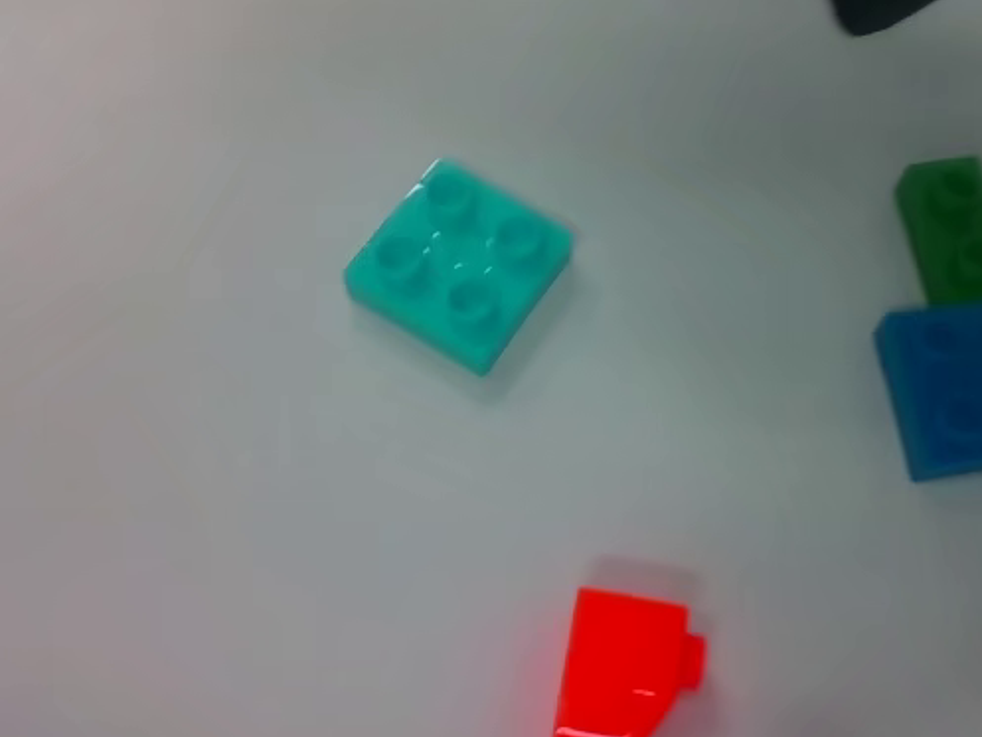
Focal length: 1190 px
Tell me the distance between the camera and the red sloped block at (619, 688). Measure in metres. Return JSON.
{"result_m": 0.194}

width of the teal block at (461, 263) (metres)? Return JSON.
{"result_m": 0.032}

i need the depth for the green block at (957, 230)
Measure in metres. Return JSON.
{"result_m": 0.235}

